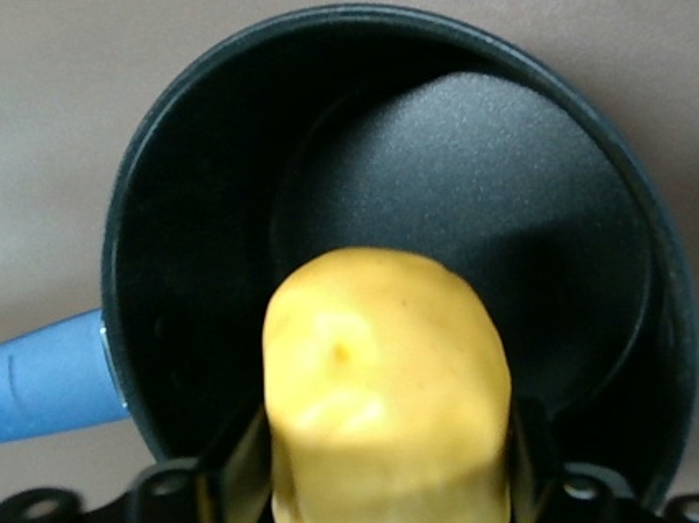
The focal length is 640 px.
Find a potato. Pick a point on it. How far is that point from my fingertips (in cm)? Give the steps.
Where the fingertips would meet: at (395, 427), depth ≈ 16.4 cm
Potato: at (386, 413), depth ≈ 13.2 cm
Forward = object depth - fingertip depth = 13.2 - 16.4 = -3.2 cm
Right of the fingertips ≈ 0.0 cm
Down from the fingertips ≈ -1.4 cm
Distance = sqrt(forward^2 + right^2 + down^2) = sqrt((-3.2)^2 + 0.0^2 + (-1.4)^2) = 3.5 cm
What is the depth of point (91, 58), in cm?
29.0
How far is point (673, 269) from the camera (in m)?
0.146
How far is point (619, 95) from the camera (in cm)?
21.9
